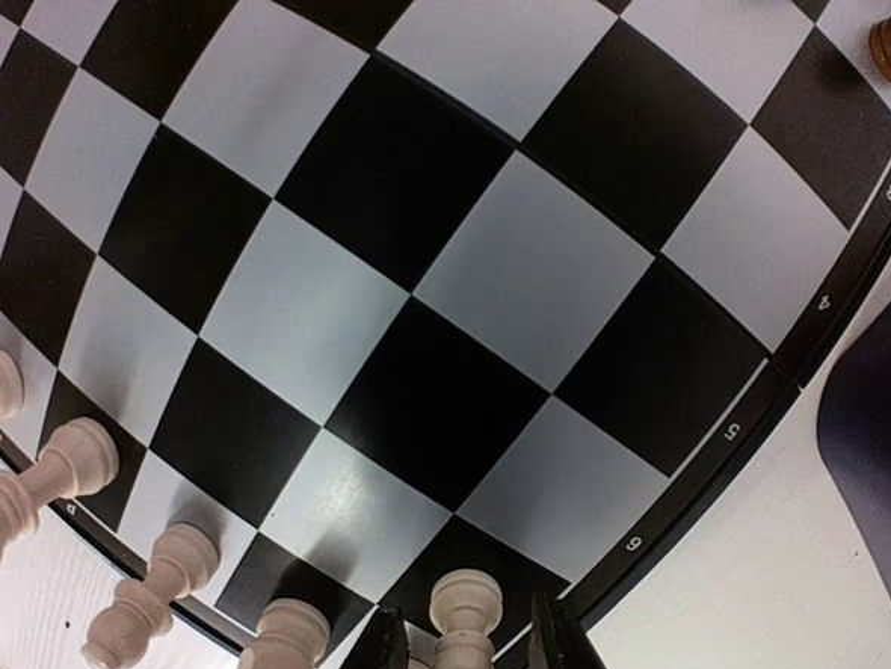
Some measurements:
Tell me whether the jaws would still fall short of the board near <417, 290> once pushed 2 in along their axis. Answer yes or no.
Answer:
no
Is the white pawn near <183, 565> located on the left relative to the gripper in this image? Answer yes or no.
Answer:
yes
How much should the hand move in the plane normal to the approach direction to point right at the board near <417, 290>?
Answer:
Move the gripper 0.9 cm to the left and 5.9 cm up.
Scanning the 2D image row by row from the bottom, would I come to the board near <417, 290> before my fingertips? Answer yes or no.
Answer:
No.
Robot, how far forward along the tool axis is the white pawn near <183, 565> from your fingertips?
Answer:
About 0.7 cm along the axis.
